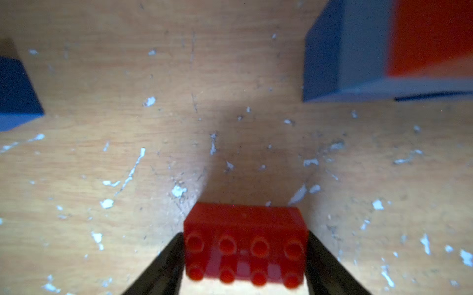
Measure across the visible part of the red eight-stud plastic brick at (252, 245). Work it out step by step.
Actual span ≈ 5.6 cm
Edges: (184, 242), (306, 248)
Span in the image = √((306 − 184)² + (248 − 242)²) = 122 px
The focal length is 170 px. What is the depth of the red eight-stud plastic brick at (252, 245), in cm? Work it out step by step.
Depth = focal length × actual span / span in the image = 170 × 5.6 / 122 = 7.8 cm
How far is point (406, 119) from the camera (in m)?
0.087
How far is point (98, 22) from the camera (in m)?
0.091
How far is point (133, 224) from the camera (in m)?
0.108
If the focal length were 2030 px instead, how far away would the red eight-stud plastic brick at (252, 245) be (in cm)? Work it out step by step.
Depth = focal length × actual span / span in the image = 2030 × 5.6 / 122 = 93.2 cm
